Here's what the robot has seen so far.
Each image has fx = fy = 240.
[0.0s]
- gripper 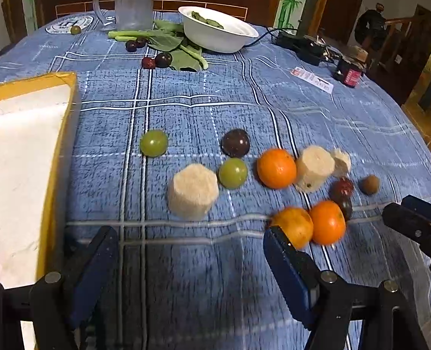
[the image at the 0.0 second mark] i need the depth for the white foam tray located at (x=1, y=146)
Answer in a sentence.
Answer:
The depth of the white foam tray located at (x=1, y=146) is 17.1 centimeters.
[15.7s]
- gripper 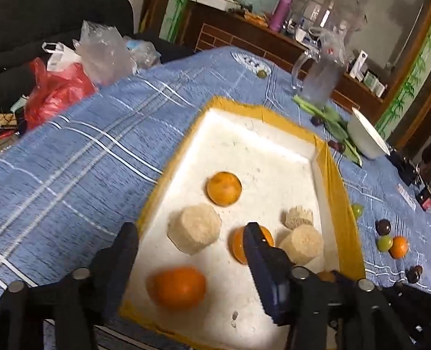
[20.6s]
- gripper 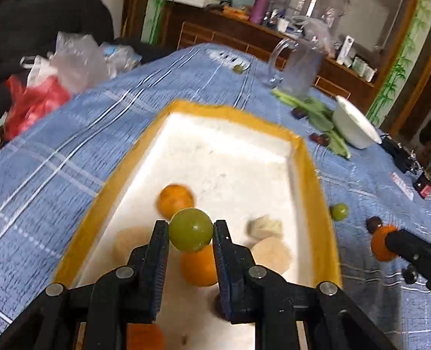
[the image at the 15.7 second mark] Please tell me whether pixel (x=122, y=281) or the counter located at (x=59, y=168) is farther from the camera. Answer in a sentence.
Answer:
Between the counter located at (x=59, y=168) and pixel (x=122, y=281), the one that lies farther from the camera is the counter located at (x=59, y=168).
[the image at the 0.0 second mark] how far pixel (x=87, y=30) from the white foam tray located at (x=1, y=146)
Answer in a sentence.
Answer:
In the real scene, pixel (x=87, y=30) and the white foam tray located at (x=1, y=146) are separated by 36.2 centimeters, point to point.
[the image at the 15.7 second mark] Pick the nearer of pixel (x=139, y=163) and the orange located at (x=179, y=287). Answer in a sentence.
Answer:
From the camera's viewpoint, the closer of pixel (x=139, y=163) and the orange located at (x=179, y=287) is the orange located at (x=179, y=287).
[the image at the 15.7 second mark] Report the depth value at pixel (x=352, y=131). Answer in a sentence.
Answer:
The distance from the camera to pixel (x=352, y=131) comes out to 47.7 centimeters.
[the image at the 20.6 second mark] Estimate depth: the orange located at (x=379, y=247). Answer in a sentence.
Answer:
Seen from the camera, the orange located at (x=379, y=247) lies at a depth of 17.2 centimeters.
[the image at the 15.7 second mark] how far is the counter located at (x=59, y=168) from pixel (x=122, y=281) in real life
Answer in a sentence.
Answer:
The counter located at (x=59, y=168) lies at a distance from pixel (x=122, y=281) of about 14.2 centimeters.
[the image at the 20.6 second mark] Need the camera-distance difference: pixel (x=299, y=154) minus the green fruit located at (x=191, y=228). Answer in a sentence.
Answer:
From the viewpoint, pixel (x=299, y=154) is farther than the green fruit located at (x=191, y=228) by approximately 18.8 centimeters.
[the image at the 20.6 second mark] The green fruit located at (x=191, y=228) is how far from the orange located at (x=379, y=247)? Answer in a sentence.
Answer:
The orange located at (x=379, y=247) and the green fruit located at (x=191, y=228) are 18.3 centimeters apart.
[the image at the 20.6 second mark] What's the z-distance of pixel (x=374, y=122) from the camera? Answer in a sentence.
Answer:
The distance from the camera to pixel (x=374, y=122) is 121.3 centimeters.
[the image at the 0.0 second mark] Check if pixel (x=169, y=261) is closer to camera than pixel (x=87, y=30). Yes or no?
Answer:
Yes
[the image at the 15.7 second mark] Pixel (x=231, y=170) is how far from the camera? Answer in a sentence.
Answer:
The distance from the camera to pixel (x=231, y=170) comes out to 26.9 centimeters.
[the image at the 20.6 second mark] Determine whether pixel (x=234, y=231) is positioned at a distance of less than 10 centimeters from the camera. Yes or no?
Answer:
No
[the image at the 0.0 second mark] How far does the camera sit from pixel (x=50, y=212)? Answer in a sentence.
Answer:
Pixel (x=50, y=212) lies at roughly 10.5 centimeters from the camera.
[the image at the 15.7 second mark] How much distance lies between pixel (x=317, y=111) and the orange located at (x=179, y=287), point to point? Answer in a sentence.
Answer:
The segment joining pixel (x=317, y=111) and the orange located at (x=179, y=287) has a length of 50.9 centimeters.
